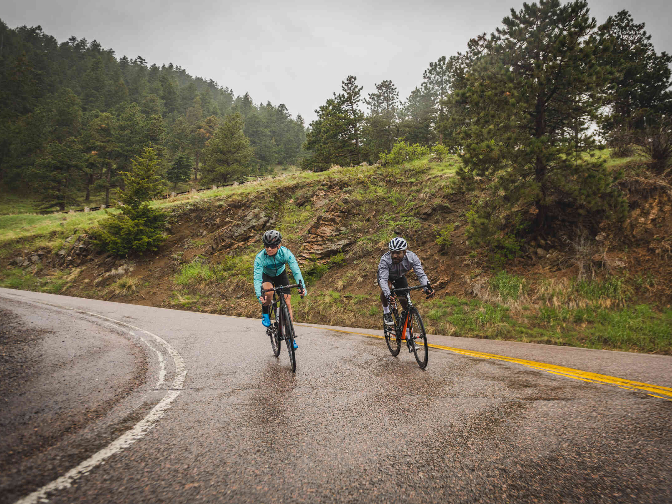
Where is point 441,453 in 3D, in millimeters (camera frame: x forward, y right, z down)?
(2293, 815, 1545)

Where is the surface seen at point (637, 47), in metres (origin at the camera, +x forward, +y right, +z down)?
(15.83, 16.53, -11.18)

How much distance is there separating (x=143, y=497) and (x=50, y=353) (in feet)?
15.6

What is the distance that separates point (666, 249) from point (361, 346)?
974cm

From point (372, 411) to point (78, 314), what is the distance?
1056 centimetres

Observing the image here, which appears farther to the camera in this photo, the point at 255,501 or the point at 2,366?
the point at 2,366

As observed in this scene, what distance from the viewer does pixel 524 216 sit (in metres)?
11.6

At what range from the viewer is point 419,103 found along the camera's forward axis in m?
39.2

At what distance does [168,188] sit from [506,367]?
55264 millimetres

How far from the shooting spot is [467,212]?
11.6 meters

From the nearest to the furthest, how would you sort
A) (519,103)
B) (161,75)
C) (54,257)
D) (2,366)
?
(2,366), (519,103), (54,257), (161,75)

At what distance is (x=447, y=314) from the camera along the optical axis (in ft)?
33.2

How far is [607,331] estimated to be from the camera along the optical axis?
24.8ft

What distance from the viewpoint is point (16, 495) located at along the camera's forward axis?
177cm

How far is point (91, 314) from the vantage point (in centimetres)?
986

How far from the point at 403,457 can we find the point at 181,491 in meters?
1.50

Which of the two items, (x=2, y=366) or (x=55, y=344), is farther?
(x=55, y=344)

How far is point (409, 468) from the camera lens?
212 centimetres

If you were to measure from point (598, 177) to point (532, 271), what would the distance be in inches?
134

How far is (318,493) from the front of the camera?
1.89 meters

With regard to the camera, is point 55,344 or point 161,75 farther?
point 161,75

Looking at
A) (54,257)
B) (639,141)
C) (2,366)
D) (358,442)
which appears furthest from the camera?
(54,257)

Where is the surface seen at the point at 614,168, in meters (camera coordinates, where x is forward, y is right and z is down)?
(11.03, 10.58, -3.18)
